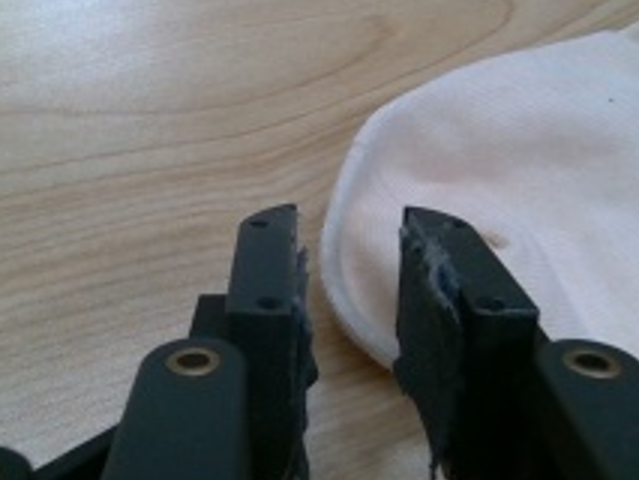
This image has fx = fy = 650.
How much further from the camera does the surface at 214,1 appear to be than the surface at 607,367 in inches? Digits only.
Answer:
3.5
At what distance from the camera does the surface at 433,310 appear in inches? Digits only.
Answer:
3.2
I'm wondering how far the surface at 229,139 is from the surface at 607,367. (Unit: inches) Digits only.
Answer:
3.5
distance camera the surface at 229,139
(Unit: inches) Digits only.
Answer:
5.4
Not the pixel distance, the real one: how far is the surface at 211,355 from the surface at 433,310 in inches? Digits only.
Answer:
1.1
